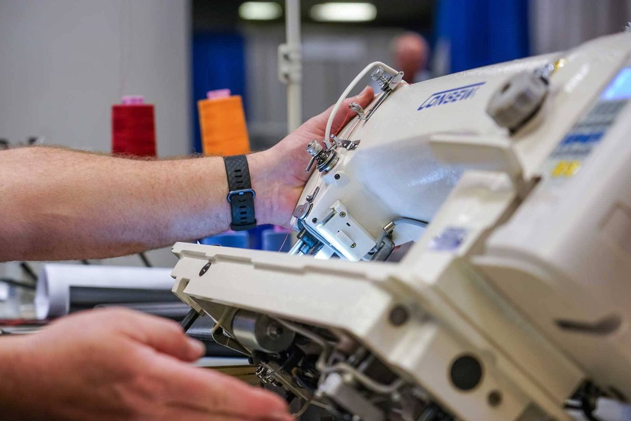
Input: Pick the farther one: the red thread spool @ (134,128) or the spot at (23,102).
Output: the spot at (23,102)
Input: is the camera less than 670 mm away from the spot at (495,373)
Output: nope
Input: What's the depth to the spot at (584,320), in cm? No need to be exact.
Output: 111 cm
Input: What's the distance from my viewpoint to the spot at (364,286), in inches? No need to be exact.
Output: 45 in
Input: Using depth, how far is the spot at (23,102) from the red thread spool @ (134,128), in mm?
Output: 630 mm
